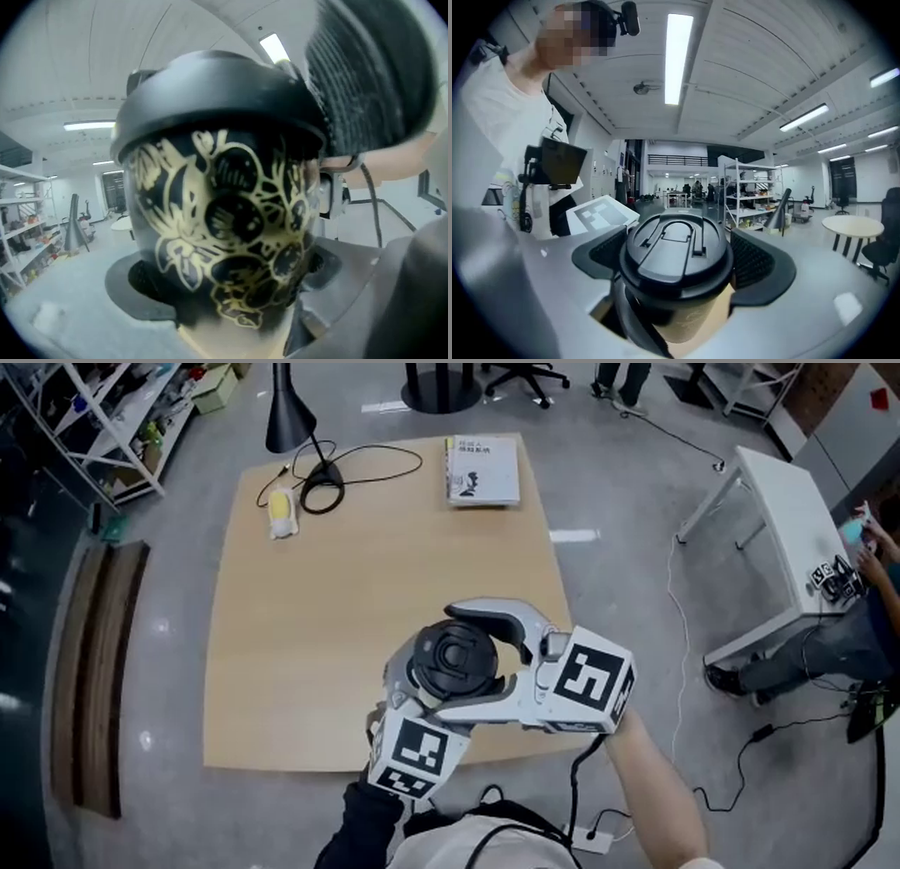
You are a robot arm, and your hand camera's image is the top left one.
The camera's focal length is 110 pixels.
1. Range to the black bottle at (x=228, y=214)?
Approximately 7.8 cm.
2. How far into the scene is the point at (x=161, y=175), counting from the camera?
Somewhere near 7.8 cm.
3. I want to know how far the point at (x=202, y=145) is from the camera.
The point at (x=202, y=145) sits about 7.6 cm away.
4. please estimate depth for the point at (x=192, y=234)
Close to 7.6 cm.
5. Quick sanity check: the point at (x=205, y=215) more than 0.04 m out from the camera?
Yes.
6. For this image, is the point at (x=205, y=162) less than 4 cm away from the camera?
No.
